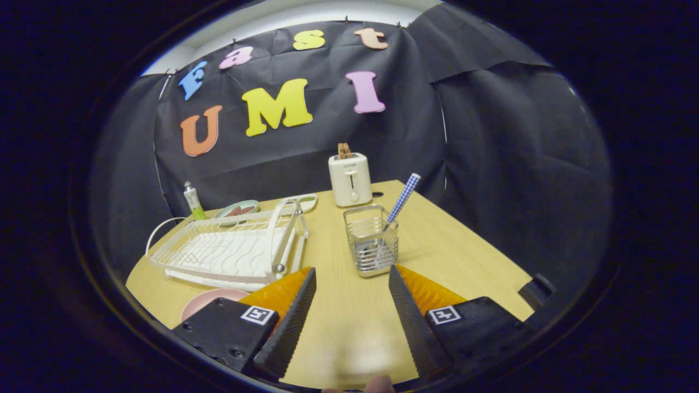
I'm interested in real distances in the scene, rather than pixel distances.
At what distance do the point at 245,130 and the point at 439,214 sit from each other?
952mm

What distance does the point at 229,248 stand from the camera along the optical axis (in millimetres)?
349

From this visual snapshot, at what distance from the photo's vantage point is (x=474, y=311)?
0.055 meters

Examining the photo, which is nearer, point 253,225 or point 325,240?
point 325,240

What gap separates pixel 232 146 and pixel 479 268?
108.8cm

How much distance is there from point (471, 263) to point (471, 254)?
3.2cm

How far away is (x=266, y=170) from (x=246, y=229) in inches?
17.34

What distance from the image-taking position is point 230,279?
19.5 centimetres

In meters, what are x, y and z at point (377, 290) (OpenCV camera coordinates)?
(0.033, 0.149, 0.225)

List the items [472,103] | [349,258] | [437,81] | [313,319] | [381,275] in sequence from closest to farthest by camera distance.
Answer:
[313,319]
[381,275]
[349,258]
[472,103]
[437,81]

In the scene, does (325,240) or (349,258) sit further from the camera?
(325,240)

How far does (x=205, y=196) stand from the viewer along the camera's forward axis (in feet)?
2.468

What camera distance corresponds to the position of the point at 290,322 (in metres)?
0.067

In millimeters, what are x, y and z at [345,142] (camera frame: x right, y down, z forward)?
(-42, -328, 816)

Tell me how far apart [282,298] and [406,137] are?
93.3 cm

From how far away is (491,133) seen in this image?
0.529 metres

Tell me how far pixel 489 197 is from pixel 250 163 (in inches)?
46.66

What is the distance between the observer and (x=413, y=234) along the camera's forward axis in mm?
367

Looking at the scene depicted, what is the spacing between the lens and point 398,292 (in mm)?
110

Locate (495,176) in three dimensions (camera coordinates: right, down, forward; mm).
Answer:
(627, -129, 588)

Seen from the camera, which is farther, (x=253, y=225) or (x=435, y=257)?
(x=253, y=225)

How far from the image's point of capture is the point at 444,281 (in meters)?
0.216

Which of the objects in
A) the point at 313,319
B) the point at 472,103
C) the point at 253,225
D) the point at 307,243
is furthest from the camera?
the point at 472,103
